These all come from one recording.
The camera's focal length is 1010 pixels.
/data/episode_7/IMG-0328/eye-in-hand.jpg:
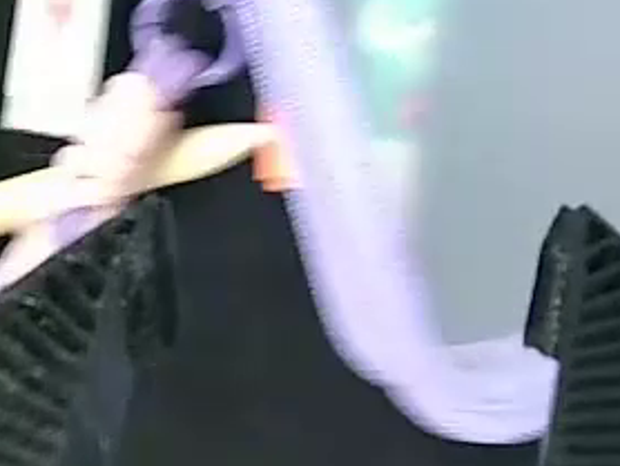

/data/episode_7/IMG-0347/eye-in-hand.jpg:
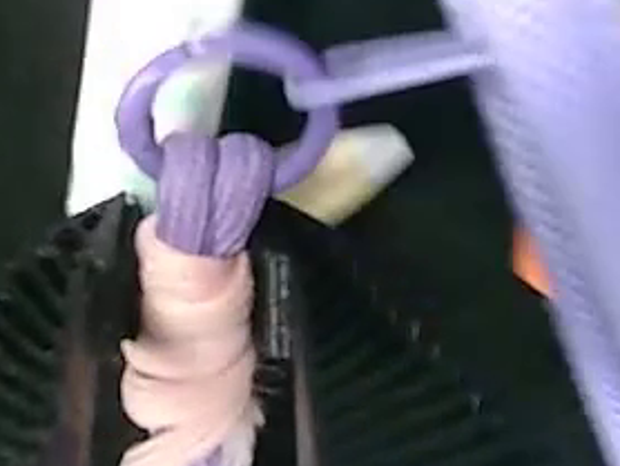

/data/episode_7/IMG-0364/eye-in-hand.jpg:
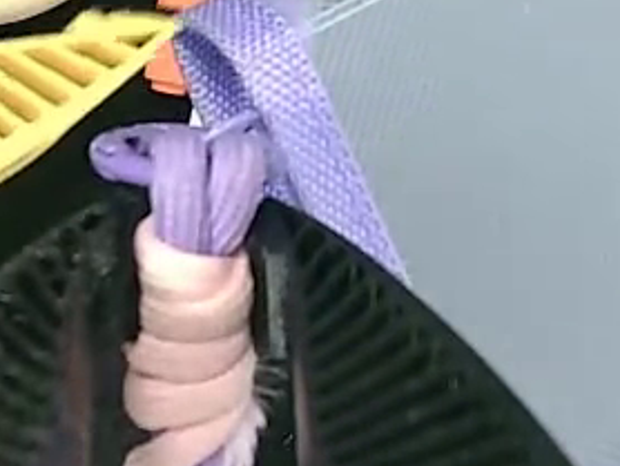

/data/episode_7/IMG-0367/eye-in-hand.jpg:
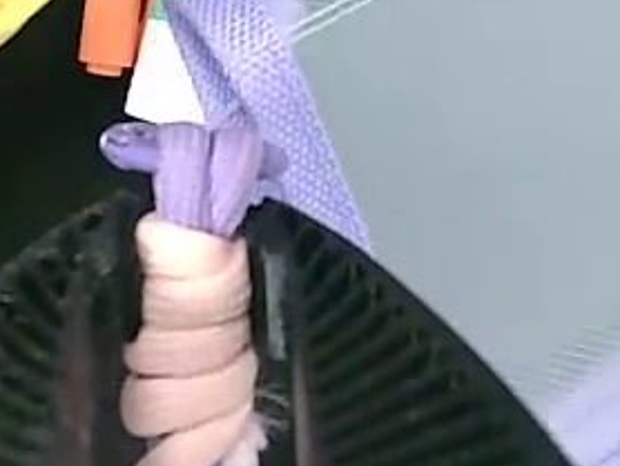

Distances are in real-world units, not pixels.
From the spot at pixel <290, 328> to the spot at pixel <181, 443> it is 2.5 cm.
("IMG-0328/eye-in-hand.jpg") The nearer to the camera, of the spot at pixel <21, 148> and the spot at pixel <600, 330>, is the spot at pixel <600, 330>.
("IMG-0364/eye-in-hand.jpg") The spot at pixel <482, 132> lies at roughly 17.2 cm from the camera.
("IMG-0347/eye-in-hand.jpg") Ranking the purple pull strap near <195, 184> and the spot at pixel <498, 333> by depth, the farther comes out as the spot at pixel <498, 333>.
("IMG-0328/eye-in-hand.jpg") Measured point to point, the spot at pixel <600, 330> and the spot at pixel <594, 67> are 12.7 cm apart.
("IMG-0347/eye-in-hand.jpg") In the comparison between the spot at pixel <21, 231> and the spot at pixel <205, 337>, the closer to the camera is the spot at pixel <205, 337>.
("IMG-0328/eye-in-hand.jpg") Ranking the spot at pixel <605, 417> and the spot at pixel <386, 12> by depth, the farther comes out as the spot at pixel <386, 12>.
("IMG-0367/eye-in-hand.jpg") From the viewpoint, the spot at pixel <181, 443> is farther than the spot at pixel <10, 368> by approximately 2.9 cm.
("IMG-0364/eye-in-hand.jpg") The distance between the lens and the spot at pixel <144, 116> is 22.6 cm.
